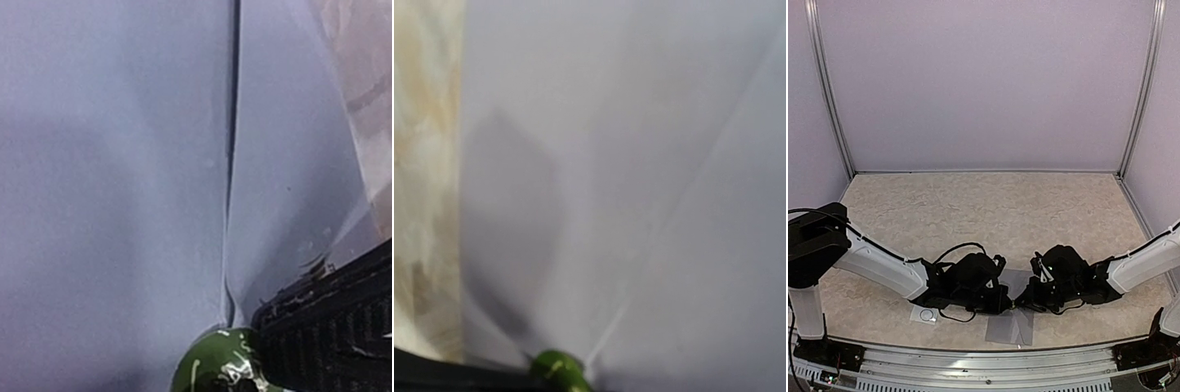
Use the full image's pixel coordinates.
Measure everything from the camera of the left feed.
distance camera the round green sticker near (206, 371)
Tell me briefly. That's 9.6 cm.
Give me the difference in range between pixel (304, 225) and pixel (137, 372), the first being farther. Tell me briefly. Looks like 2.4 cm.
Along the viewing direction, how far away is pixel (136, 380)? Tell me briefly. Looks like 9.0 cm.
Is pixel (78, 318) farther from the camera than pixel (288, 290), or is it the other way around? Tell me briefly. Pixel (288, 290) is more distant.
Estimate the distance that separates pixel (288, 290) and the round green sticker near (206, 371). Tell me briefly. Close to 2.8 cm.
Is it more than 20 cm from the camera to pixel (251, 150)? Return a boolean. False
